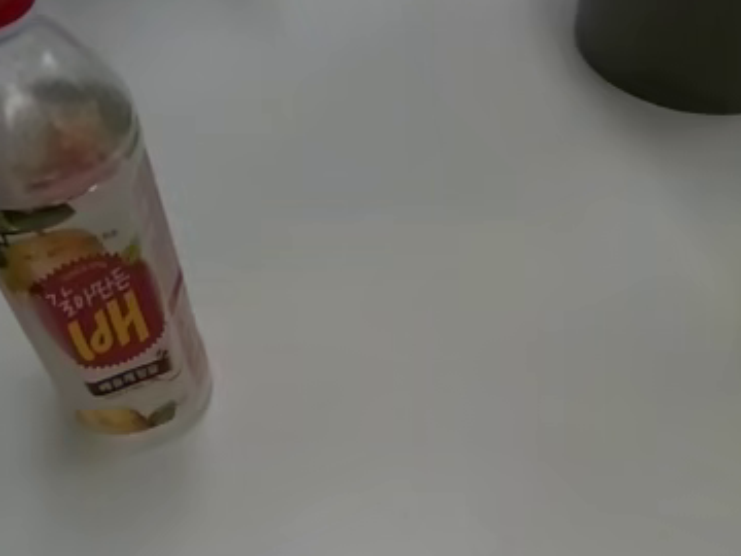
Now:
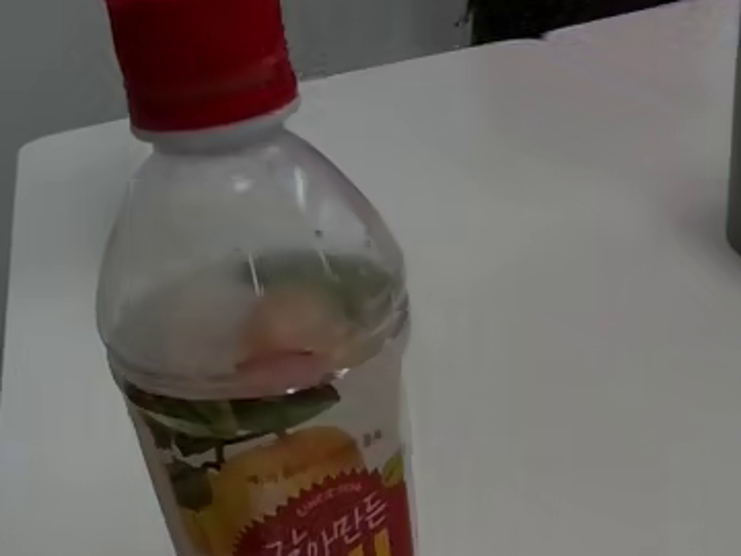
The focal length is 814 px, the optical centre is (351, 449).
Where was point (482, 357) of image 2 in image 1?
[323, 124]
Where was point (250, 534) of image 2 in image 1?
[34, 288]
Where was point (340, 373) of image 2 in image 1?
[73, 197]
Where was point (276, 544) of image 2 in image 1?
[51, 296]
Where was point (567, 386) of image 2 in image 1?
[383, 161]
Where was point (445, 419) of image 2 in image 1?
[275, 181]
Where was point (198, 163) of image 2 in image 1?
out of view
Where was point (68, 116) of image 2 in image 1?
out of view
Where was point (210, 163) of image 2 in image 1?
out of view
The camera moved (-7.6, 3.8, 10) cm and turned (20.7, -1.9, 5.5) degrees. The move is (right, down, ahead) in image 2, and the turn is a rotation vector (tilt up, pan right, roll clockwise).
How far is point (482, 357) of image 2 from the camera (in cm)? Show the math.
In image 1: (323, 124)
Lens distortion: small
With the camera's turn undone = (323, 124) rotated by (-20.7, 1.9, -5.5) degrees = (336, 436)
Disparity in x = 336 - 482 = -146 px
Pixels from centre = 336 - 351 = -15 px
Depth = (focal length × move right - pixels from centre × move ahead) / disparity = (814 × (-7.6) - (-15) × 10) / (-146) = (-6186.4 - (-150)) / (-146) = -6036.4 / (-146) = 41.3 cm
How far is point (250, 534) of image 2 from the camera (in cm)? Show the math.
In image 1: (34, 288)
Lens distortion: small
With the camera's turn undone = (34, 288) rotated by (-20.7, 1.9, -5.5) degrees = (65, 615)
Disparity in x = 65 - 250 = -185 px
Pixels from centre = 65 - 351 = -286 px
Depth = (focal length × move right - pixels from centre × move ahead) / disparity = (814 × (-7.6) - (-286) × 10) / (-185) = (-6186.4 - (-2860)) / (-185) = -3326.4 / (-185) = 18.0 cm
